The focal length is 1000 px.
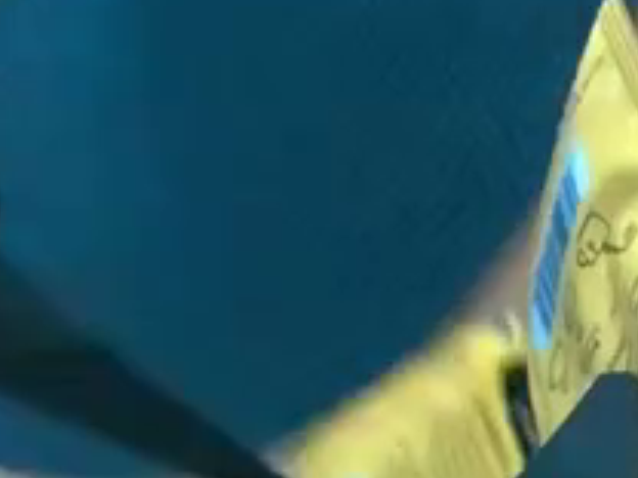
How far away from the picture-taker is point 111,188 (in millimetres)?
320

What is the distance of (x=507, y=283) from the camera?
225mm

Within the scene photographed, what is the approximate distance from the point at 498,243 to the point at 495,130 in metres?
0.03

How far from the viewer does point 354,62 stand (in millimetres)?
263

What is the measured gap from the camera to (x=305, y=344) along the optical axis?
0.866 feet

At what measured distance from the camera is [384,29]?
257mm

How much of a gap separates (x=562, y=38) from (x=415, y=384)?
8.8 cm

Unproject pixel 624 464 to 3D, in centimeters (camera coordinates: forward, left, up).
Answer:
(7.7, -2.4, -1.8)

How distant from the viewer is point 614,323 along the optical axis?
107 mm

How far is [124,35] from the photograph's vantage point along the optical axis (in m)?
0.32

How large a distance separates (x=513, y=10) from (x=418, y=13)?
28 millimetres

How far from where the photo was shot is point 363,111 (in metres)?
0.26

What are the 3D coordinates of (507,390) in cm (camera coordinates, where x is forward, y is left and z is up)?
(21.6, -4.1, -3.3)

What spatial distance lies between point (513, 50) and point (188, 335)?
0.403 ft

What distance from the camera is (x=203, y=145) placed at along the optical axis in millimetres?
296

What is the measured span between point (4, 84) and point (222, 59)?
0.325 ft

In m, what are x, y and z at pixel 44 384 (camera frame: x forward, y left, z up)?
(0.157, 0.038, -0.021)
